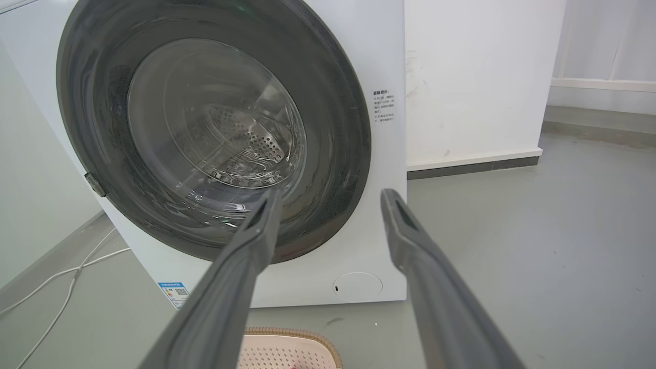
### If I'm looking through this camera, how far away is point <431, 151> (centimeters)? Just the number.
101.7

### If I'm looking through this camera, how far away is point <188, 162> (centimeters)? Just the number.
49.4

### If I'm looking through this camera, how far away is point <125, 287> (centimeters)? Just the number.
83.0

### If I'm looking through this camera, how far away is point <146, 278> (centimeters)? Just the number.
85.2

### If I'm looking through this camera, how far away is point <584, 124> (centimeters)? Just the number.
109.2

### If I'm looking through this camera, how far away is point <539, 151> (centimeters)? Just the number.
98.8

